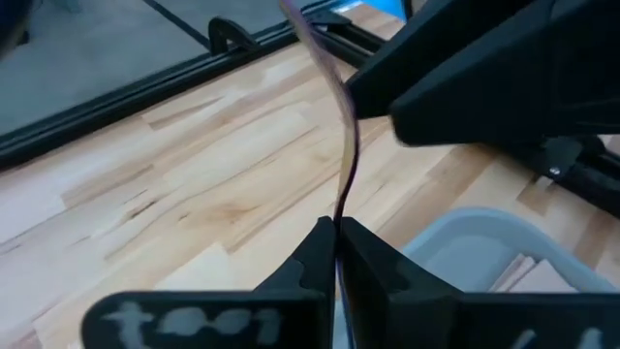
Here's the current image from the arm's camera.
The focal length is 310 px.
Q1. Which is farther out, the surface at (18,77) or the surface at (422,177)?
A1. surface at (18,77)

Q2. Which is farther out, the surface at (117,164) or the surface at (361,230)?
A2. surface at (117,164)

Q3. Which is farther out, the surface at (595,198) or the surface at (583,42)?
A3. surface at (595,198)

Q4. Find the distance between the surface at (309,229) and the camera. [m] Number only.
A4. 0.310

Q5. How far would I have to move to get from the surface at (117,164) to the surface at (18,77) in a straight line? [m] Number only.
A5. 2.184

